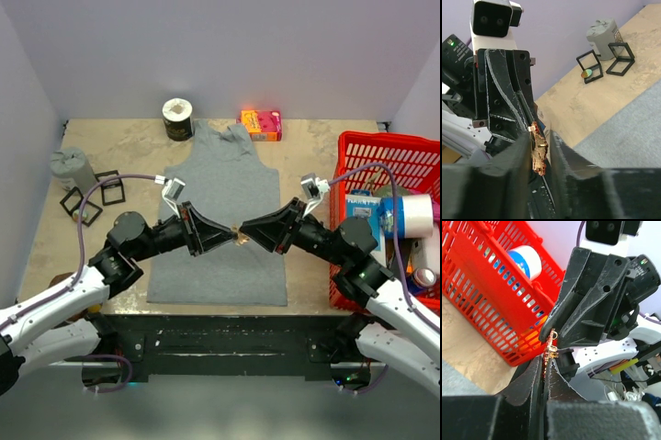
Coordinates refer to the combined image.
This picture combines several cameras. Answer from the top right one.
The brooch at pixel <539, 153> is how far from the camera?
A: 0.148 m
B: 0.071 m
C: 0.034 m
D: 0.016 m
A
